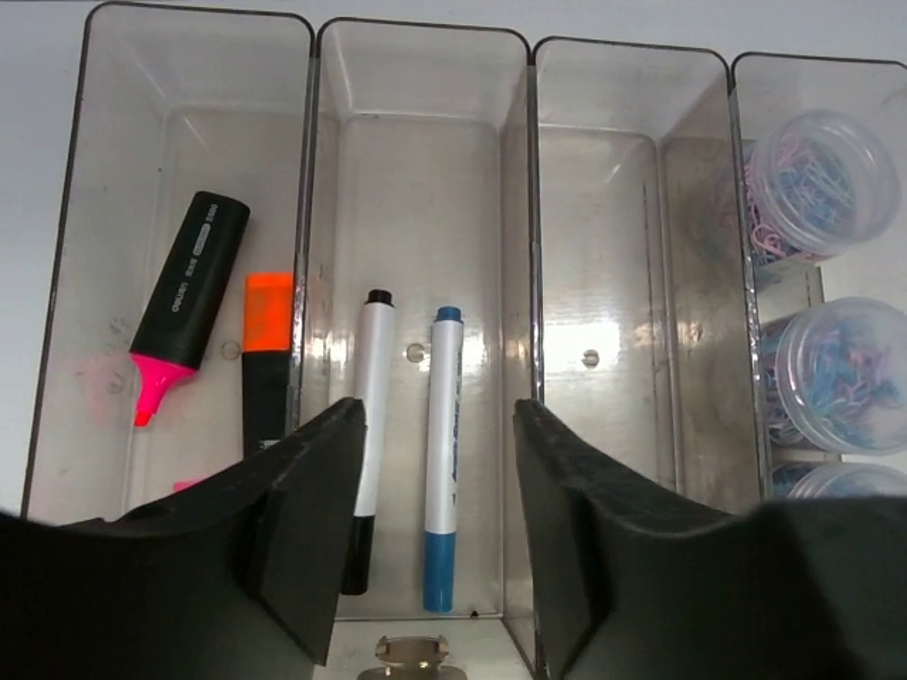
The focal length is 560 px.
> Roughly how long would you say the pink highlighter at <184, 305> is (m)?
0.099 m
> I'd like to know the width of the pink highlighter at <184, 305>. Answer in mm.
26 mm
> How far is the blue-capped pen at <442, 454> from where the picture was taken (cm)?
22.7 cm
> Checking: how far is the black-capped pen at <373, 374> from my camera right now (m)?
0.228 m
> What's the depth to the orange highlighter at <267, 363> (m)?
0.218 m
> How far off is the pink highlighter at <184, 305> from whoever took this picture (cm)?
22.0 cm
